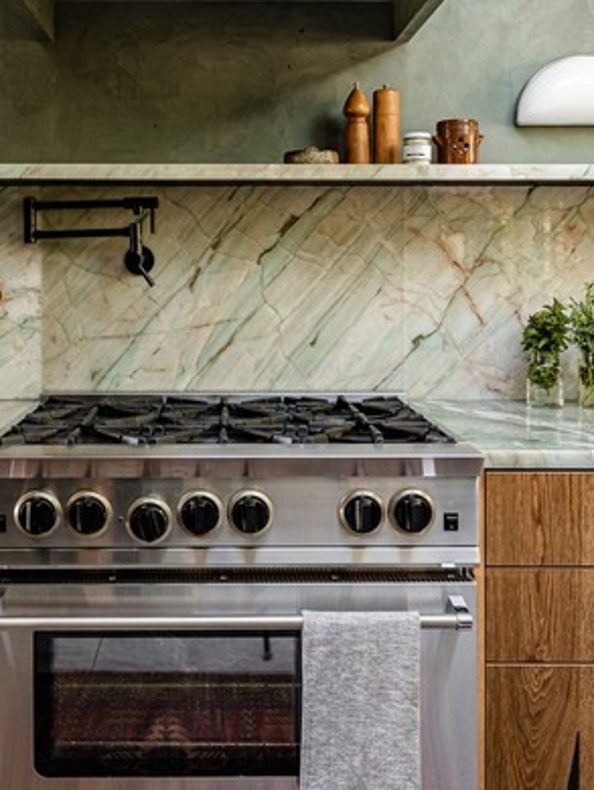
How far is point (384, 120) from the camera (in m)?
2.203
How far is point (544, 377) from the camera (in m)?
2.213
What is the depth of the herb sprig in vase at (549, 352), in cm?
221.3
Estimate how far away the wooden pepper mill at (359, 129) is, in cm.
219.3
